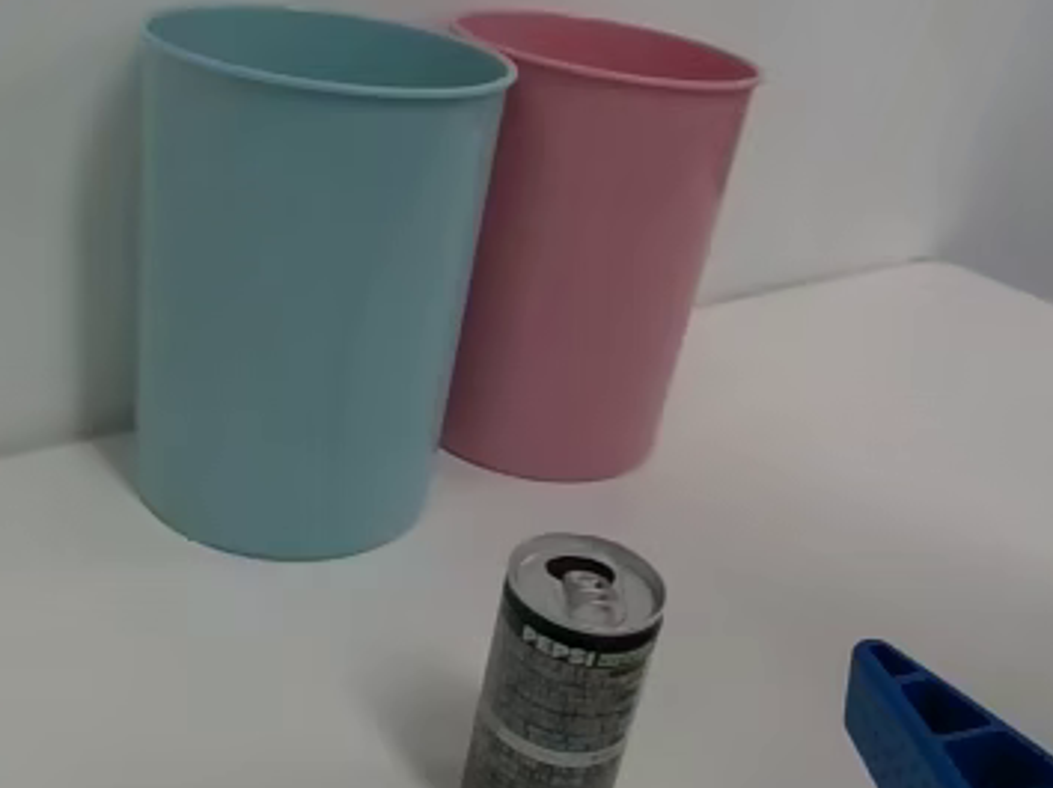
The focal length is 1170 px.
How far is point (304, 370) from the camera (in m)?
0.504
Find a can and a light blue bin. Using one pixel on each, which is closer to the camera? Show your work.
Can: pixel (572, 694), depth ≈ 37.1 cm
Light blue bin: pixel (301, 275), depth ≈ 48.4 cm
Comparison: 37.1 < 48.4
Closer: can
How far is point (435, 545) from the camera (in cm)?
57.5
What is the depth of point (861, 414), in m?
0.768
